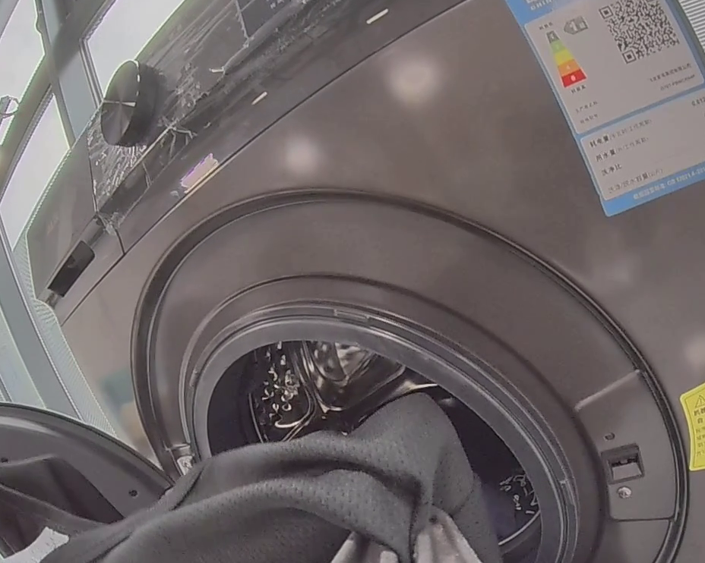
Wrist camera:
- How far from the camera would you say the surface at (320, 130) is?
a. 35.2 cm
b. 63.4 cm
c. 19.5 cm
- c
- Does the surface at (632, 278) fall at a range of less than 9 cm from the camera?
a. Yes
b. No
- b
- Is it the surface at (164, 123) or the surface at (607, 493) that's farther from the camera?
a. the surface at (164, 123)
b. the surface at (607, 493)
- a
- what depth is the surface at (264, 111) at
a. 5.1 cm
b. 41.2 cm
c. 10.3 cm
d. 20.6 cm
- d
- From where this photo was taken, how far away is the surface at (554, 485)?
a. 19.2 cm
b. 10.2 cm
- a
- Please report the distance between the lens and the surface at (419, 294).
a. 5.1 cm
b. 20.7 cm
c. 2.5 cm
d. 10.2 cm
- b
